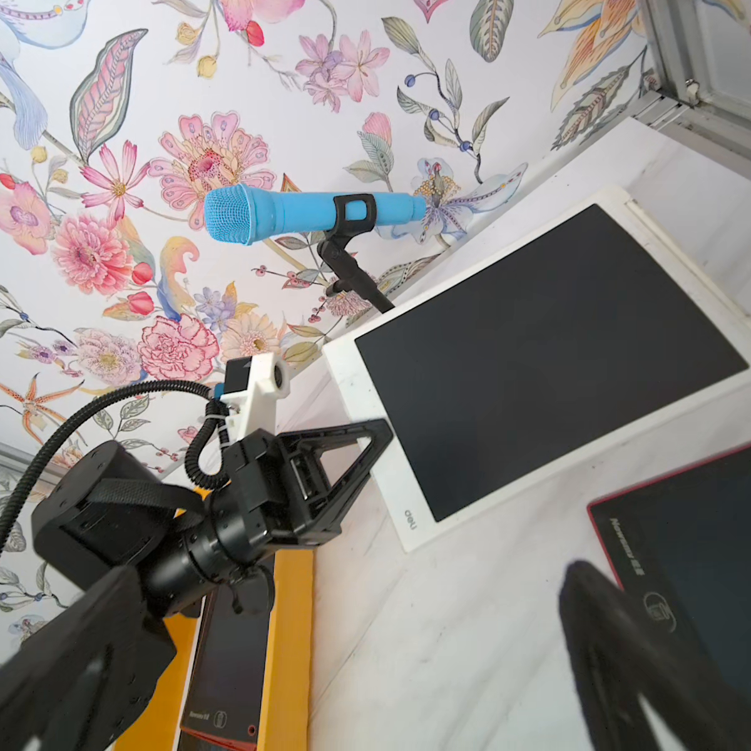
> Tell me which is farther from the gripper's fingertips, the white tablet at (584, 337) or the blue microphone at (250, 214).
the blue microphone
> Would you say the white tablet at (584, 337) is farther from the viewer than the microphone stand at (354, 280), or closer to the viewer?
closer
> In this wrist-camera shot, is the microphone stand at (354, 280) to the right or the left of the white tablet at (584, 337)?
left
